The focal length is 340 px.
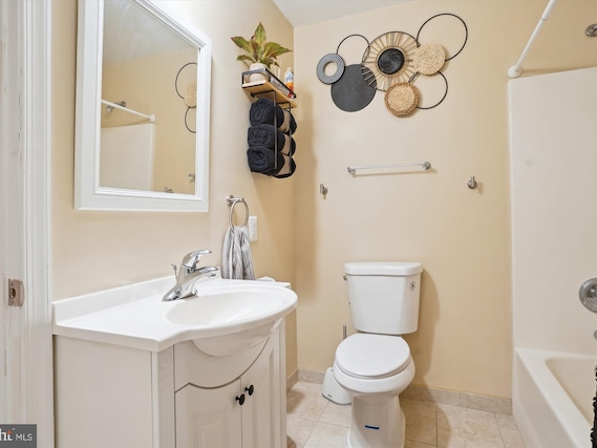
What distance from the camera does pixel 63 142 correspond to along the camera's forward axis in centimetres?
90

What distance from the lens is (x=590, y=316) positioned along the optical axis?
1.68 meters

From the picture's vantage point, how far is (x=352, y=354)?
1.58 m

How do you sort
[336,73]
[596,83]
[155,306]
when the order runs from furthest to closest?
[336,73] > [596,83] > [155,306]

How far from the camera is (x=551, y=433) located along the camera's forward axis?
4.23ft

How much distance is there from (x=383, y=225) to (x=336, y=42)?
122cm

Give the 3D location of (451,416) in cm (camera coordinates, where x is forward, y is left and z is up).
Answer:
(185, -85, -106)

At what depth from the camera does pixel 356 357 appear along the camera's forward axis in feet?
5.08

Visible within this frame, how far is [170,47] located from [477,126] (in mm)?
1620

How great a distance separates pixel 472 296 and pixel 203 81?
1.79m

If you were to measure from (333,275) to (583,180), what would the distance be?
1421 millimetres

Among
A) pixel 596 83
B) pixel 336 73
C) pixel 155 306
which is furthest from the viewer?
pixel 336 73

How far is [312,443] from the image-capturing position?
5.37 ft

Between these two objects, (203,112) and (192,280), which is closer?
(192,280)

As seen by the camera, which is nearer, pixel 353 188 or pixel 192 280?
pixel 192 280

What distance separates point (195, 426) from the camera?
2.83 ft

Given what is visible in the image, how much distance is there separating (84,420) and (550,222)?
2.10 m

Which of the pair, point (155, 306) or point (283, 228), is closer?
point (155, 306)

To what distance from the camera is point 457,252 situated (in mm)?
1935

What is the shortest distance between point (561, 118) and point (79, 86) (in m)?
2.11

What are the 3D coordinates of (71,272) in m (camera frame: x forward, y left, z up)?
(0.91, 0.61, -0.13)

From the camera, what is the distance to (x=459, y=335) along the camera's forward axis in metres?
1.94

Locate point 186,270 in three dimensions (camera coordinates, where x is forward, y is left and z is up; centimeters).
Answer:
(113, 38, -16)
